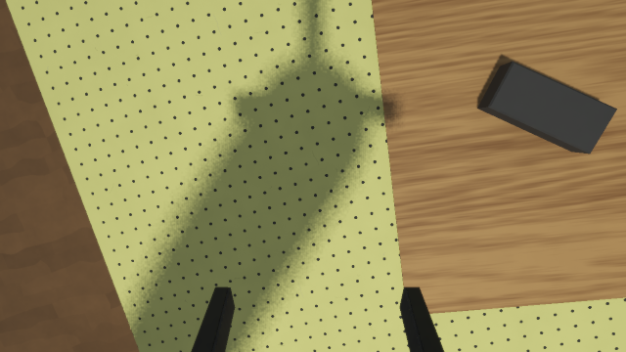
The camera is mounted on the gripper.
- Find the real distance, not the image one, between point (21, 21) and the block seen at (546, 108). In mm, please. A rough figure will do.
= 450
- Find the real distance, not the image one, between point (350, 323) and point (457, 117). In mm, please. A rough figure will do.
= 209
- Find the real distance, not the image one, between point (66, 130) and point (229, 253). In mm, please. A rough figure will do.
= 191
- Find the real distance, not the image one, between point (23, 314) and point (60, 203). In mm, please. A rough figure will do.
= 464
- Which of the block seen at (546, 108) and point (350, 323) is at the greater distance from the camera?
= point (350, 323)
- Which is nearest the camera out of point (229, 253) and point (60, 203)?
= point (229, 253)
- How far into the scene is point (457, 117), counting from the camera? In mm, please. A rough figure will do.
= 285
